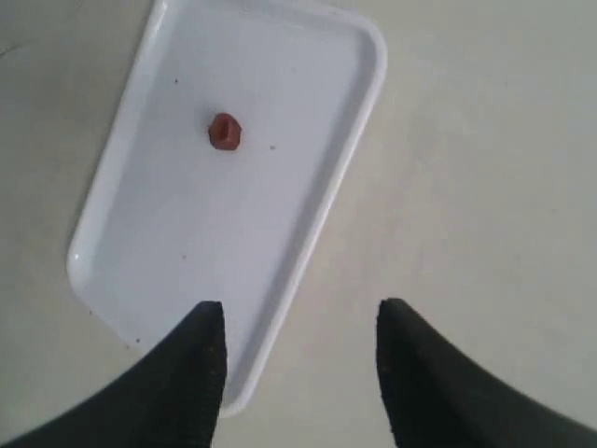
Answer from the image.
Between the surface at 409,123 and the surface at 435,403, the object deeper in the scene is the surface at 409,123.
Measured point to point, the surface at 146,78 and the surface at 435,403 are 34 cm apart.
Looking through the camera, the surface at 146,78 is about 36 cm away.
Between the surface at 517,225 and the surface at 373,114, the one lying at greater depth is the surface at 373,114.
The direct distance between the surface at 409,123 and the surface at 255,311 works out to 15 cm.
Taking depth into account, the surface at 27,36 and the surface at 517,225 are 45 cm apart.
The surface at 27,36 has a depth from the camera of 44 cm.
